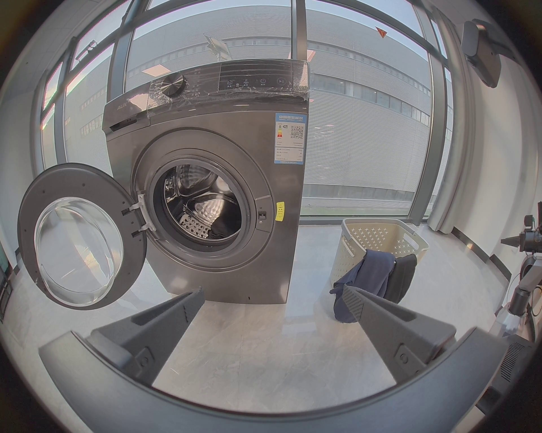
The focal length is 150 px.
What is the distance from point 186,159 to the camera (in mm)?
313

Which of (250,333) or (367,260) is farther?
(250,333)

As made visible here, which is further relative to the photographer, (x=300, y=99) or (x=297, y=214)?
(x=297, y=214)

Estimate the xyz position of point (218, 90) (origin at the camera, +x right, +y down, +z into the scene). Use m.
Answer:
(-0.106, -0.260, 0.234)

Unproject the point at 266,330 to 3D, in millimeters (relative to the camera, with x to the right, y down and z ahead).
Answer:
(-17, 468, 506)

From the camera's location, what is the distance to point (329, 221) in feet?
4.073

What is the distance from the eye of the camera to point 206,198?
2.245 ft

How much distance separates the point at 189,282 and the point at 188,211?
359 mm

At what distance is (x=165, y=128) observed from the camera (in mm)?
270

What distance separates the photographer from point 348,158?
3.502ft

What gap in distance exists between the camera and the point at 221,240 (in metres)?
0.517

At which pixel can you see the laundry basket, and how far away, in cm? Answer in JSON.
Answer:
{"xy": [384, 236], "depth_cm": 66.1}

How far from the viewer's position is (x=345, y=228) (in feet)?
1.829

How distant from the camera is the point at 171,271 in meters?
0.505

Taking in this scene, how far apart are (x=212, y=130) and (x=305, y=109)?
0.681 feet

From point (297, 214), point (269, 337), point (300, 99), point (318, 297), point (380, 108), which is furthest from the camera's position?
point (380, 108)

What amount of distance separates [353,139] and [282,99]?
1.040m

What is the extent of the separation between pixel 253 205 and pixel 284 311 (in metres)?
0.512

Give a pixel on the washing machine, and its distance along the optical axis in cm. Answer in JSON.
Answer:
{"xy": [265, 169], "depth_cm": 32.7}
